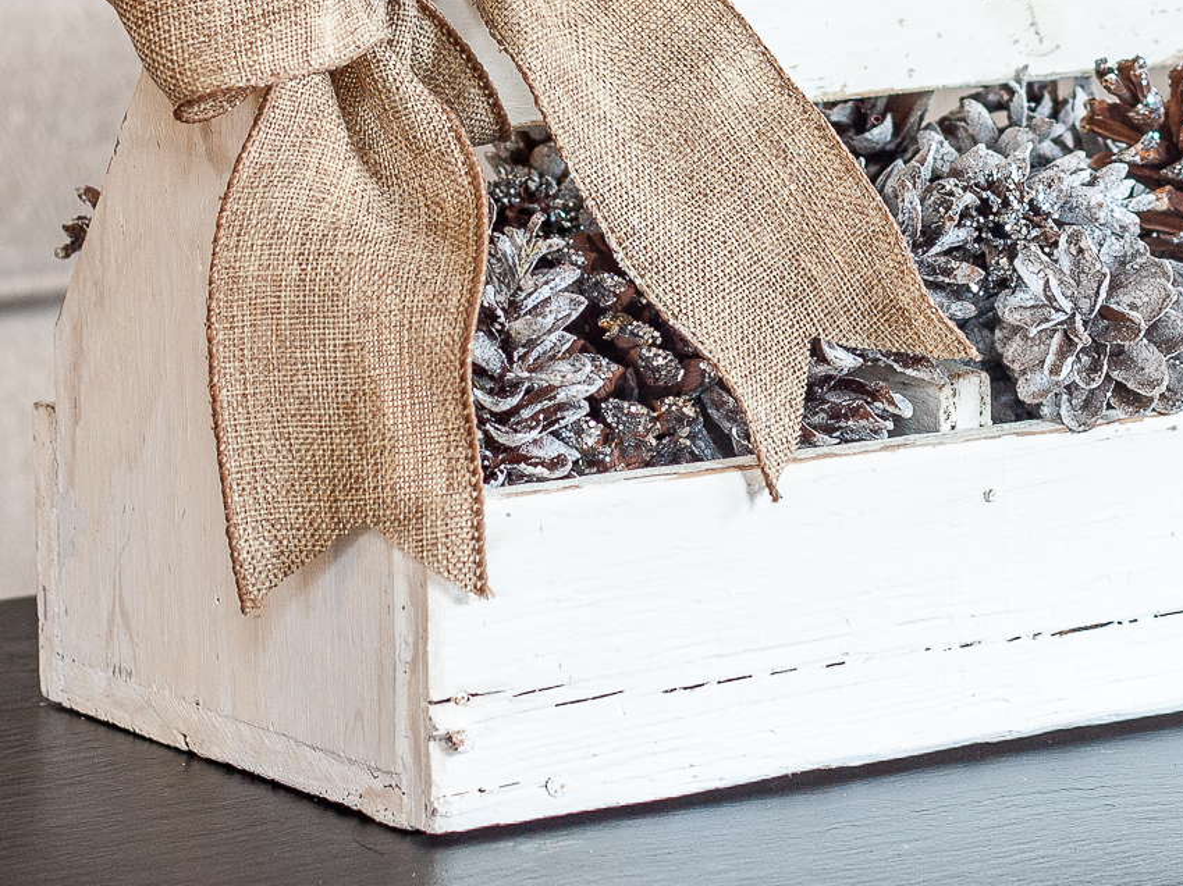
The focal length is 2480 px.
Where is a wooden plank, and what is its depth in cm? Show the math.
Position in the image: (171, 516)
Endpoints: (144, 77), (294, 783)
Size in the image = sqrt((294 - 144)^2 + (783 - 77)^2) = 722 px
Physical size: about 17.8 cm
Depth = focal length * physical size / size in the image = 2480 * 17.8 / 722 = 61.1 cm
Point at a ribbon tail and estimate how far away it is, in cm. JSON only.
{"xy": [689, 138], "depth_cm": 60.2}
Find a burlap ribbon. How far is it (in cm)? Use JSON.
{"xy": [419, 107], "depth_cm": 58.8}
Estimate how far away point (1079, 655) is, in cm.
62.6
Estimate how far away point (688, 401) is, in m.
0.626
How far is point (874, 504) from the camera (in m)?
0.599
